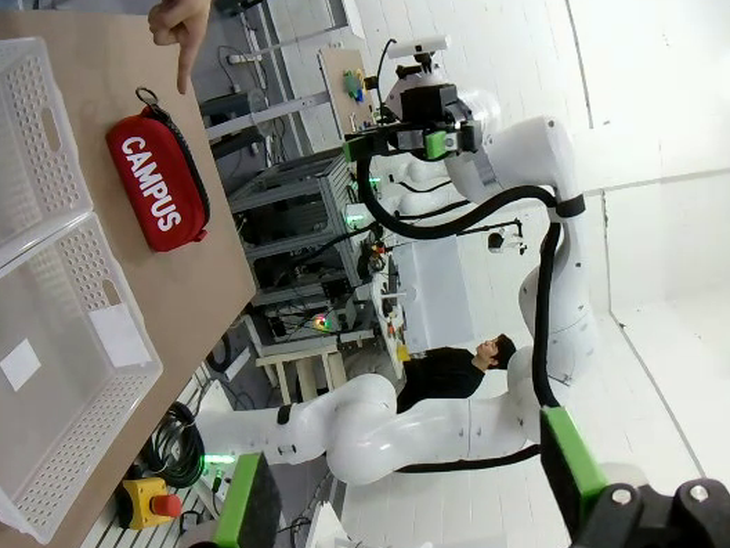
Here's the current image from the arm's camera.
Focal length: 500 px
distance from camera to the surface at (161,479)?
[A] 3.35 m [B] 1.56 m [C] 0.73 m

C

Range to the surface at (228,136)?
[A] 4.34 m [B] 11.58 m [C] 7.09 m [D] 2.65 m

D

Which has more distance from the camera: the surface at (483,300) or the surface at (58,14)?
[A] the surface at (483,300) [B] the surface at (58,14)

A

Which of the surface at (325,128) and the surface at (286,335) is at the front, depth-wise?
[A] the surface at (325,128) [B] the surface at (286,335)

B

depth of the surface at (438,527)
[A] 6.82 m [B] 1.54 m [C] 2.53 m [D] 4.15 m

C

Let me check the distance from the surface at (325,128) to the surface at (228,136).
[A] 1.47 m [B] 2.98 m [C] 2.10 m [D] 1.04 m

A

